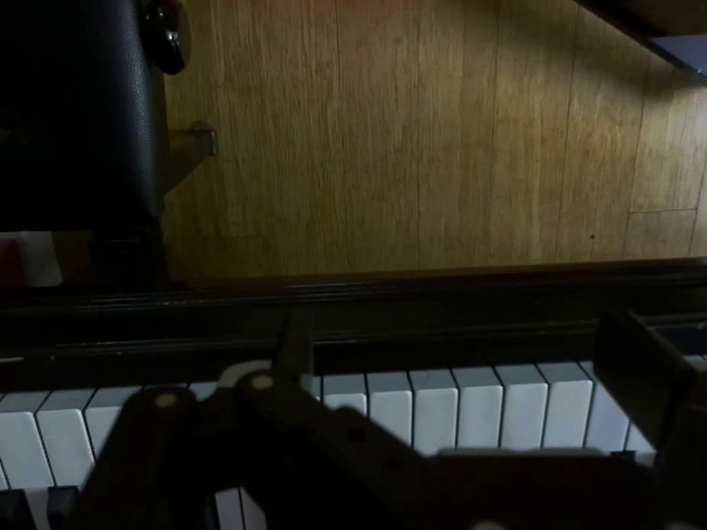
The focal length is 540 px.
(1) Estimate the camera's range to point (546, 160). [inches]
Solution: ~38.8 inches
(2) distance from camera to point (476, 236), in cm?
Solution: ~102.6 centimetres
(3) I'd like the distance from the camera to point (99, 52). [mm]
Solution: ~450 millimetres
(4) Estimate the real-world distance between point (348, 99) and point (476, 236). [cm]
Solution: ~34.9 centimetres
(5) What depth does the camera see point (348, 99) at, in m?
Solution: ~0.925 metres
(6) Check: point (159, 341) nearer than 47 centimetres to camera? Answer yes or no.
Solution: Yes
